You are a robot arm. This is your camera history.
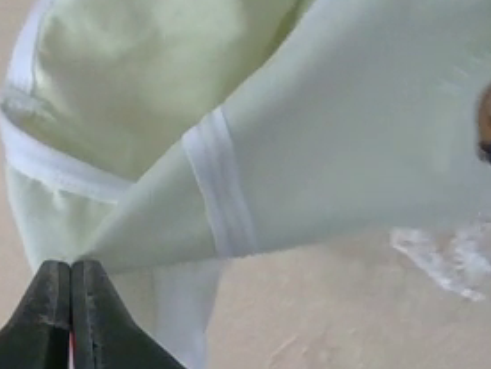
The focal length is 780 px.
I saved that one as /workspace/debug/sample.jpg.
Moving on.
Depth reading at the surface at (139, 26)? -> 18.8 centimetres
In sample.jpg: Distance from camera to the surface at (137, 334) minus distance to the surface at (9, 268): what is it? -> -20.1 centimetres
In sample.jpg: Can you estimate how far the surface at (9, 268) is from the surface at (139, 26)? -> 15.2 centimetres
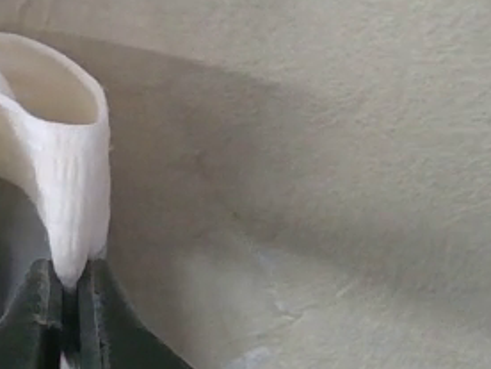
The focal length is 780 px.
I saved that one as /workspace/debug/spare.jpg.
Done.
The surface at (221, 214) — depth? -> 16.8 centimetres
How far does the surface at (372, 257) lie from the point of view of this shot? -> 16.3 centimetres
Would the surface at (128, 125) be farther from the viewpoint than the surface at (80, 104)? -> Yes
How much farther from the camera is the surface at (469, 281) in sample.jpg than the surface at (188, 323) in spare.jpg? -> 7.4 centimetres
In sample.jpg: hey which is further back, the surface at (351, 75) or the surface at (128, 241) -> The surface at (351, 75)
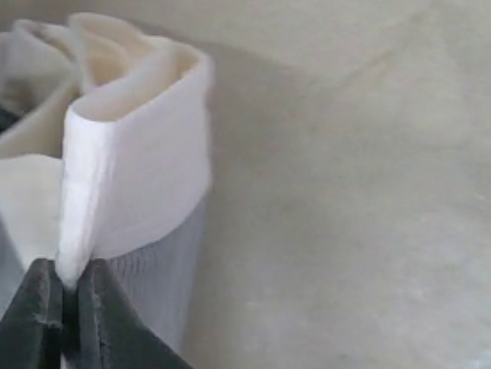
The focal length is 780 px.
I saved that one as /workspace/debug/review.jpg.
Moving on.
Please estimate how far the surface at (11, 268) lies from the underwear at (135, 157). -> 12.5 centimetres
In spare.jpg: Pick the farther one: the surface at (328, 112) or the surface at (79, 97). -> The surface at (328, 112)
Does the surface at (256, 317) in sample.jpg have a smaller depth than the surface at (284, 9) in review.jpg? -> No
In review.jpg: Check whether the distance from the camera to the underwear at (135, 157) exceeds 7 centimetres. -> Yes
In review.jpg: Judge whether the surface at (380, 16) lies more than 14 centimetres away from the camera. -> Yes
